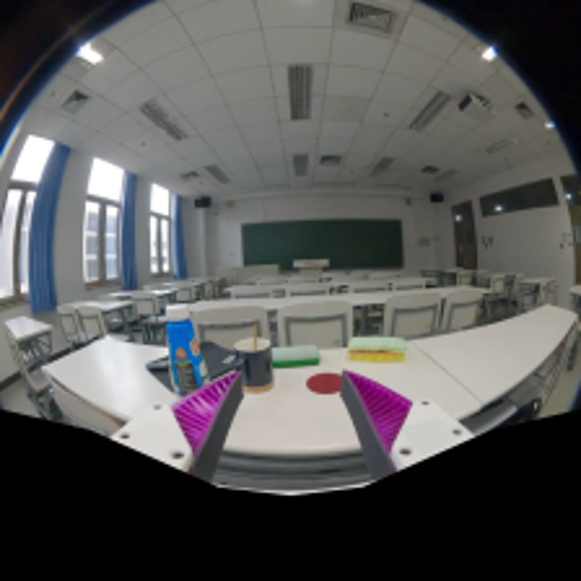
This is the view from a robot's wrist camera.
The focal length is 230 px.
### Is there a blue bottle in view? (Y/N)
Y

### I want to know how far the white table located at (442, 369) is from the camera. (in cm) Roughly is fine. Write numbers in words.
Forty-three centimetres

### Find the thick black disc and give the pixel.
No thick black disc in view

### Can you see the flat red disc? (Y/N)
Y

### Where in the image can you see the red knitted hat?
No red knitted hat in view

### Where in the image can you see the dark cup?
(255, 361)

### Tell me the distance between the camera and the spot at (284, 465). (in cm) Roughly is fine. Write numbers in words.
Twenty-six centimetres

